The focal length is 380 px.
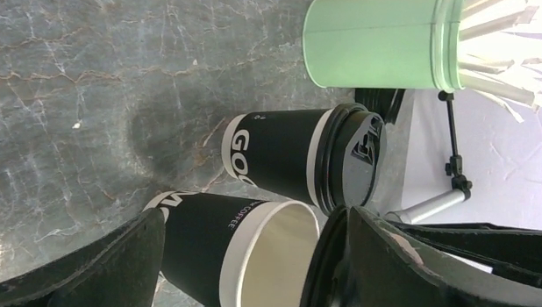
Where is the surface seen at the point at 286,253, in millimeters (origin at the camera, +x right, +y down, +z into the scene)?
(10, 69, 257)

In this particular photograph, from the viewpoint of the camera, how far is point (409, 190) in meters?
0.851

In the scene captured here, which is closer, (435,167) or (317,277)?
(317,277)

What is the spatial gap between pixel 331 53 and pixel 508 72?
0.163m

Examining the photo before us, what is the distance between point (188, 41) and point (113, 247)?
22.2 cm

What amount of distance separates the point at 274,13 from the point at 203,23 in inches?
3.97

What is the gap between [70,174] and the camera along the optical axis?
224 millimetres

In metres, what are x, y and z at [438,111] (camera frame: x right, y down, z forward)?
(0.356, -0.088, 0.816)

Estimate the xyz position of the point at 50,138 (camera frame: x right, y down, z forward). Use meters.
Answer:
(-0.126, -0.009, 0.212)

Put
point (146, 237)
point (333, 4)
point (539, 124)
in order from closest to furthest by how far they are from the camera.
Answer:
point (146, 237) < point (333, 4) < point (539, 124)

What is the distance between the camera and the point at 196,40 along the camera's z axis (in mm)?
294

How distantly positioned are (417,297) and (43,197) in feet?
0.683

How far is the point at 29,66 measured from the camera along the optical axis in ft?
0.653

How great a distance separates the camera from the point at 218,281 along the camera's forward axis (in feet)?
0.669

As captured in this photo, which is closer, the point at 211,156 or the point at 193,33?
the point at 193,33

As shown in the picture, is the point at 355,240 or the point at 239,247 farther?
the point at 239,247

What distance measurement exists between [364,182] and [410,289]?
222mm

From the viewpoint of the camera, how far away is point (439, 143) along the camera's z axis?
2.679ft

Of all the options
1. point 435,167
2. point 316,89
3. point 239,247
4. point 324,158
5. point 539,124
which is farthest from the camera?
point 435,167

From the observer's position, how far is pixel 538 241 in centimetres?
15.6

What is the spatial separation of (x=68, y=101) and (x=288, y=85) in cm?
23.8

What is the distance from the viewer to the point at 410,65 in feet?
1.208

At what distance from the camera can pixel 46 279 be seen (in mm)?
76
